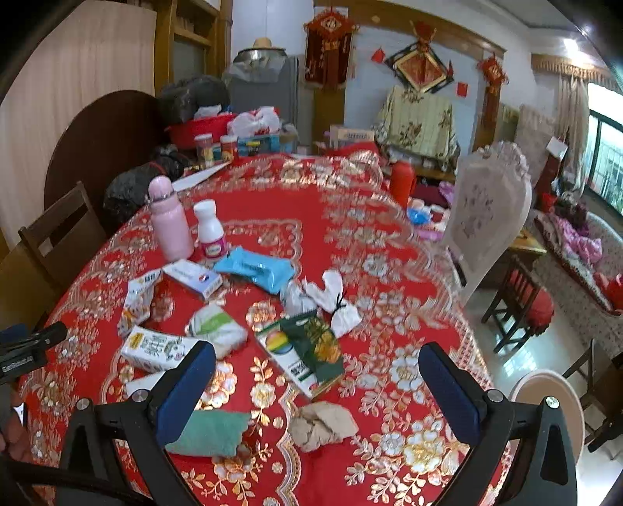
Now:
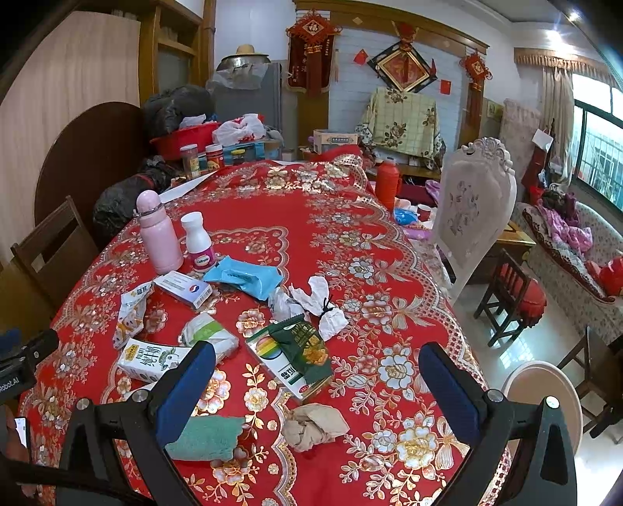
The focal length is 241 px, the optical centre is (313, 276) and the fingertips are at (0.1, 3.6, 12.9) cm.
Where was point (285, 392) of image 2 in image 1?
[293, 388]
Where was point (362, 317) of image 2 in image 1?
[375, 316]
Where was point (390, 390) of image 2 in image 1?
[400, 392]
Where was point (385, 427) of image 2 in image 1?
[394, 430]
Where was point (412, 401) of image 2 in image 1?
[422, 404]
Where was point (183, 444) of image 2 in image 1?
[184, 440]
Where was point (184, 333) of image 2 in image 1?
[191, 323]
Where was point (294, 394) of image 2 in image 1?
[303, 392]
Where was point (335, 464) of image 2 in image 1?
[340, 465]
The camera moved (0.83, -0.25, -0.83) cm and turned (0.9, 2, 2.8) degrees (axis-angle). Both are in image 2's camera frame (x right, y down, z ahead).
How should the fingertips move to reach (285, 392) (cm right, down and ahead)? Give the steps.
Same point in image 1: (293, 388)
Lens distortion: small
Corrected for the turn = (293, 388) rotated by (-0.9, -2, -2.8) degrees = (290, 394)
Disparity in x = 290 - 285 = 5 px, too small to triangulate
Depth by eye: about 26.2 cm
Right of the camera: about -3.3 cm
Down from the camera: about 13.8 cm
From the fingertips = (right, down, depth) - fingertips = (-3.3, 13.8, 26.2) - (0.1, 3.6, 12.9) = (-3.4, 10.2, 13.3) cm
Between the fingers? no
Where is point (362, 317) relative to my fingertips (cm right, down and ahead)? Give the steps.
Same point in image 1: (375, 316)
Lens distortion: small
Corrected for the turn = (375, 316) rotated by (-0.9, -2, -2.8) degrees = (368, 317)
Disparity in x = 368 - 362 = 6 px, too small to triangulate
Depth by eye: about 35.2 cm
Right of the camera: about 7.4 cm
Down from the camera: about 6.3 cm
From the fingertips = (right, down, depth) - fingertips = (7.4, 6.3, 35.2) - (0.1, 3.6, 12.9) = (7.3, 2.7, 22.3) cm
Between the fingers? no
